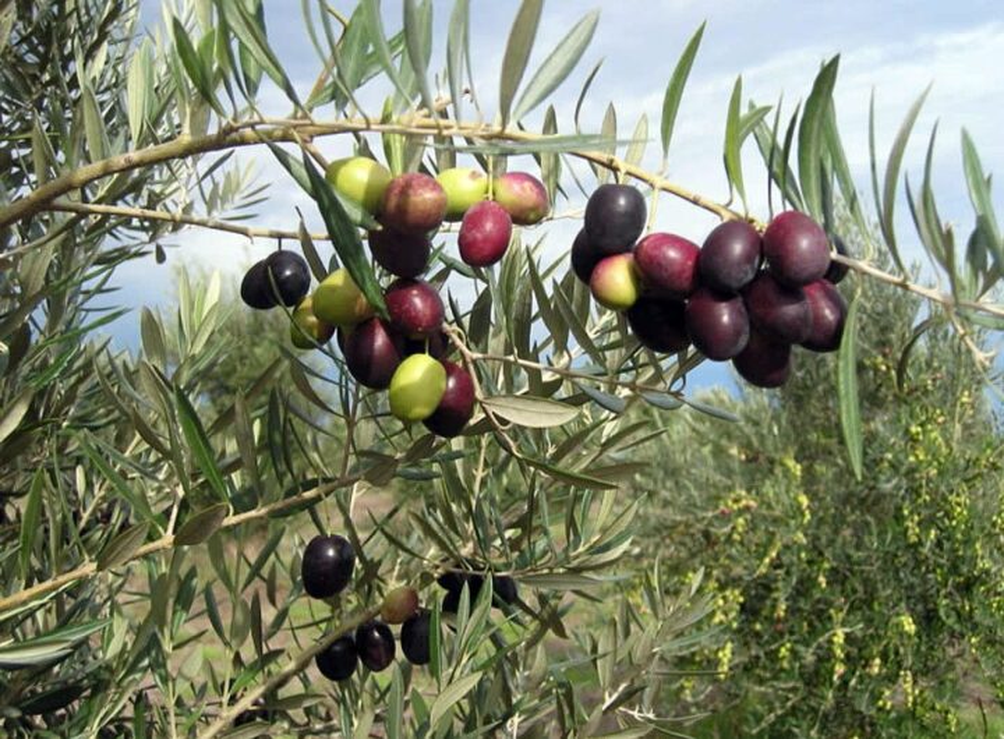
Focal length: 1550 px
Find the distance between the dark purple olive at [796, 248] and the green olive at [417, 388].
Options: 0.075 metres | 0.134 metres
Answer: 0.134 metres
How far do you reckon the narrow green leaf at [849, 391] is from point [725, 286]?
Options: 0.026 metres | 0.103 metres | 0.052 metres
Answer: 0.052 metres
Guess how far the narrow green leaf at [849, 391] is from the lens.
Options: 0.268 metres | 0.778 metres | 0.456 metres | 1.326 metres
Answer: 0.456 metres
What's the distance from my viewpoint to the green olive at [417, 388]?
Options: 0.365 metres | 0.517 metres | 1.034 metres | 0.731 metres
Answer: 0.517 metres
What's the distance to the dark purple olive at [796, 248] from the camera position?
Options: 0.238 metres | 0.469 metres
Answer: 0.469 metres
